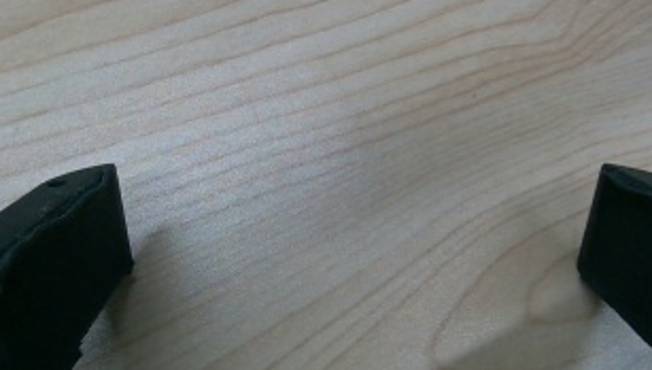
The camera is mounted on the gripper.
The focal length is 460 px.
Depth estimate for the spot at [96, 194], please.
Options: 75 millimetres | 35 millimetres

75 millimetres

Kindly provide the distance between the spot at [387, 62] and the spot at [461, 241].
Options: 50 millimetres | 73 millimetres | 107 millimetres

50 millimetres

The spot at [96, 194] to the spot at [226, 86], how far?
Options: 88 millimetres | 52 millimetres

52 millimetres

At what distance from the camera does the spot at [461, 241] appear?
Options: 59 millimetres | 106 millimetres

106 millimetres

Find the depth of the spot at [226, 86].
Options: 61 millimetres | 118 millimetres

118 millimetres

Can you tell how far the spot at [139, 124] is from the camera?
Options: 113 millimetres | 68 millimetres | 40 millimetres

113 millimetres

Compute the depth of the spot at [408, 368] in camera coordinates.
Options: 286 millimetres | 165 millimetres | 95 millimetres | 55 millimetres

95 millimetres

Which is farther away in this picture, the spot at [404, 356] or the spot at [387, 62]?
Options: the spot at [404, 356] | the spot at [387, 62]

the spot at [387, 62]

